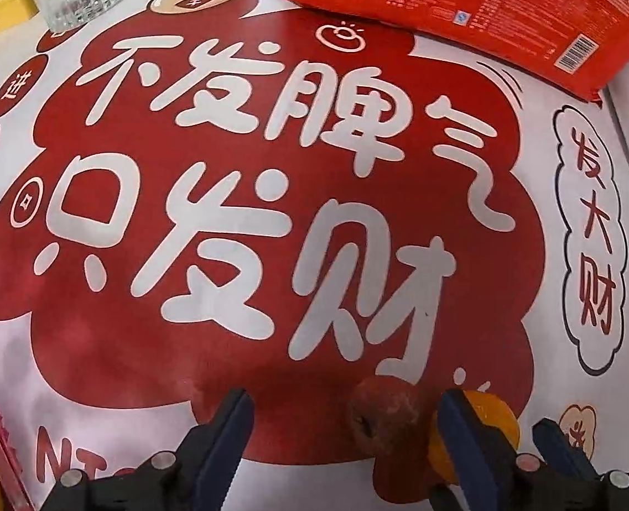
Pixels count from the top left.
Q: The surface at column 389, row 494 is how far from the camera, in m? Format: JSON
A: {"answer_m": 0.120}
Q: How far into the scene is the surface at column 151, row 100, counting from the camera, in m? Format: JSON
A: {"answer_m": 0.163}
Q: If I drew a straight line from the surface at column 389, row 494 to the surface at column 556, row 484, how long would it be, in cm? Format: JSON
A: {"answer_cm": 9.0}
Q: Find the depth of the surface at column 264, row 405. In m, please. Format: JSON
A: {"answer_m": 0.127}
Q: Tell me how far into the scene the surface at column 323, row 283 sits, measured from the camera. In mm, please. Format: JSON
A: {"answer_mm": 144}
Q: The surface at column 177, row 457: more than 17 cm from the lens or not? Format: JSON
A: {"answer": false}
